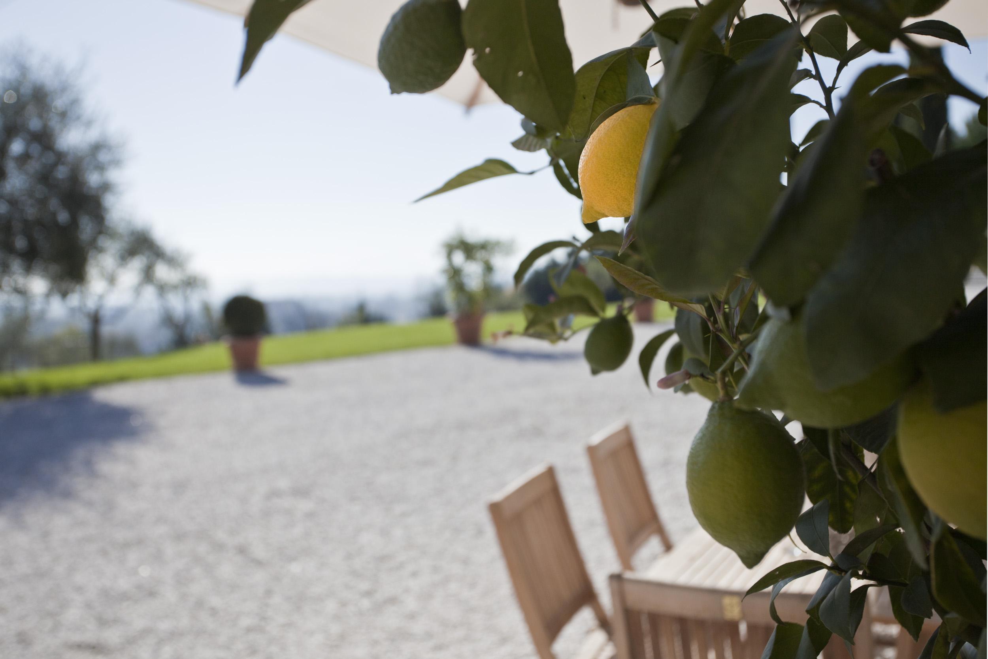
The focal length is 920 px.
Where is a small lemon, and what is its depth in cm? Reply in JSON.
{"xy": [745, 479], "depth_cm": 47.1}
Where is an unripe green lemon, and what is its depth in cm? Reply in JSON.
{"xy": [799, 387], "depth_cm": 37.6}
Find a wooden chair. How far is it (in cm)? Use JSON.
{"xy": [625, 493], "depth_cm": 357.1}
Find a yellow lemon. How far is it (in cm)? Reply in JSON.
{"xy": [613, 163], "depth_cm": 53.9}
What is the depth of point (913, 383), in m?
0.381
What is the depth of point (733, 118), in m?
0.357
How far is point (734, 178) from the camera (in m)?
0.341
